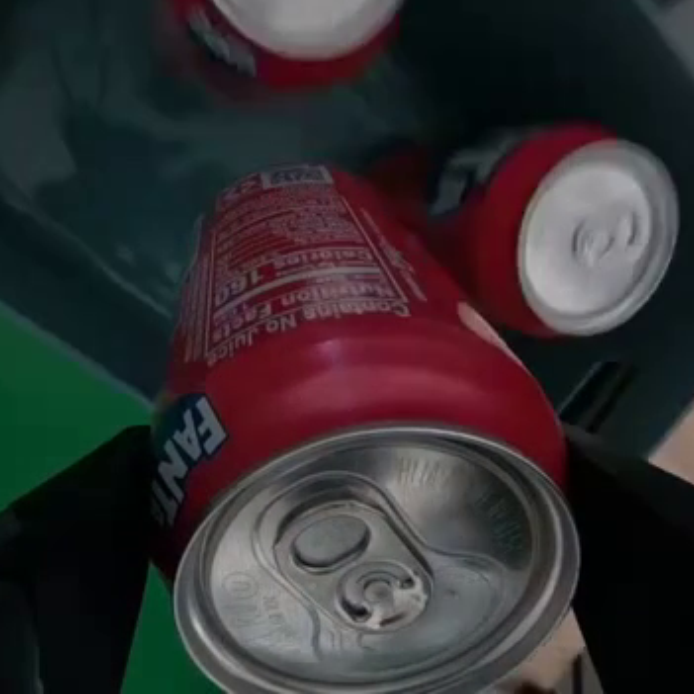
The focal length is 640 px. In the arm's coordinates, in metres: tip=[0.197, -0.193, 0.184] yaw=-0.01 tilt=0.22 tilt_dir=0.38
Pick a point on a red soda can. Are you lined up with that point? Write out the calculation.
Red soda can: pixel (329, 358)
Going straight down, the gripper lands at: (338, 450)
Gap right in the image ≈ -0.008 m
Gap up in the image ≈ 0.024 m
Image right, in the arm's axes = (cos(yaw), sin(yaw)) = (cos(-0.01), sin(-0.01)) = (1.000, -0.010)
Image up, in the arm's axes = (-sin(yaw), cos(yaw)) = (0.010, 1.000)
Move = gap right * image right + gap up * image up = -0.008 * (1.000, -0.010) + 0.024 * (0.010, 1.000) = (-0.008, 0.024) m
Target = tip + move = (0.197, -0.193) + (-0.008, 0.024) = (0.189, -0.169) m
Length of the move = sqrt((-0.008)^2 + 0.024^2) = 0.025 m
Lined up (within 0.02 m)? 0.025 >= 0.02, so no
